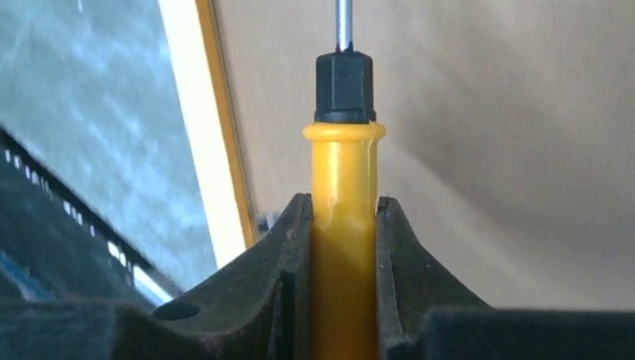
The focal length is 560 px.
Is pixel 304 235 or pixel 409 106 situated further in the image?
pixel 409 106

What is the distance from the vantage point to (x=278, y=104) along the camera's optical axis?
0.195 metres

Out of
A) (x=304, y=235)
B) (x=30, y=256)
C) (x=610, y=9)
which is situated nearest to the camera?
(x=304, y=235)

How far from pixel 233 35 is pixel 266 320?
13.8cm

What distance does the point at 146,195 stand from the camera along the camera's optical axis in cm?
25.2

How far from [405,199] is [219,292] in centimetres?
11.7

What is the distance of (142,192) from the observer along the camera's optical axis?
252 mm

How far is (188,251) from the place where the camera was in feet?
0.844

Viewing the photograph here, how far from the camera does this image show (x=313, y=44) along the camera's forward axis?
18.0 cm

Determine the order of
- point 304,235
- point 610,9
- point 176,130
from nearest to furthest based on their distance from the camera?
point 304,235 → point 610,9 → point 176,130

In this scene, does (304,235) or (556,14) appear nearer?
(304,235)

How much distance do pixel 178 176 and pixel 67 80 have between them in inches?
2.42

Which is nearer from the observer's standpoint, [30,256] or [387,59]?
[387,59]

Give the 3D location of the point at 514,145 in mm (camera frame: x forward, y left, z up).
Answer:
(170, -62, 11)

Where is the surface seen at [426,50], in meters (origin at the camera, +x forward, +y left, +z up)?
(0.167, -0.034, 0.040)

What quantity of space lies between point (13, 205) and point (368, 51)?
0.204 metres

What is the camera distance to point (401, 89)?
0.175m

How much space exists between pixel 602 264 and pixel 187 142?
16.2cm

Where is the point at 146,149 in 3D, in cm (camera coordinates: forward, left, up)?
(24.0, 7.1, 1.3)

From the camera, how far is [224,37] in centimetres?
19.2

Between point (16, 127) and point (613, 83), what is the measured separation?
249 mm

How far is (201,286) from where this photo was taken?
90mm

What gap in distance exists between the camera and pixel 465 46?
16.2cm
